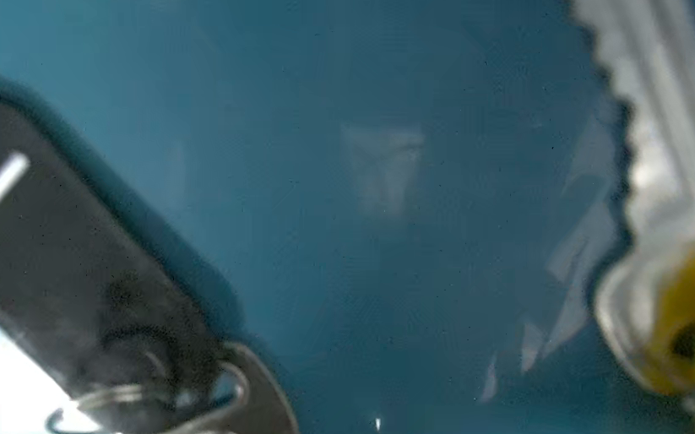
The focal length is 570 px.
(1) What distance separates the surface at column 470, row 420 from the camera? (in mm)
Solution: Roughly 86mm.
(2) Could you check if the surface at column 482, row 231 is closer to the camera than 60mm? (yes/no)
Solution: no
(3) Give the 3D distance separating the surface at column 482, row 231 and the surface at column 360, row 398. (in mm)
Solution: It's about 27mm.
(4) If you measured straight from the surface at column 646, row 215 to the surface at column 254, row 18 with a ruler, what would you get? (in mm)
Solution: Around 50mm.
